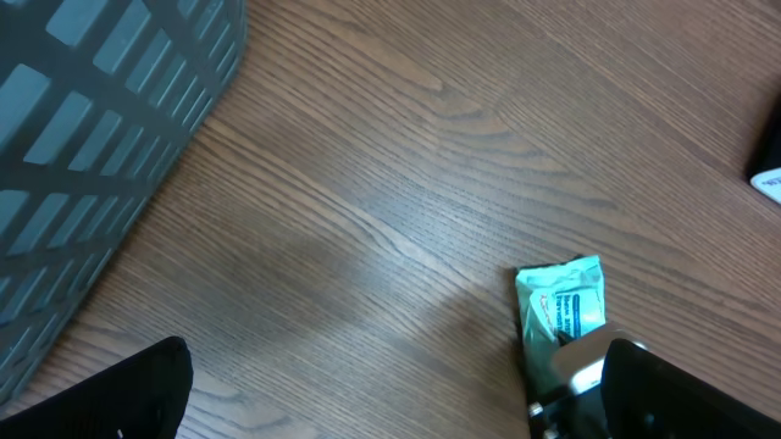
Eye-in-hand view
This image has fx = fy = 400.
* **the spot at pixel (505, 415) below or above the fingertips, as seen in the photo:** Below.
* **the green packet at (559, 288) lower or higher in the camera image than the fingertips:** Higher.
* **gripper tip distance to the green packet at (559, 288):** 10 inches.
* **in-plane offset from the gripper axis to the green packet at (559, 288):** Right 5 inches, down 5 inches.
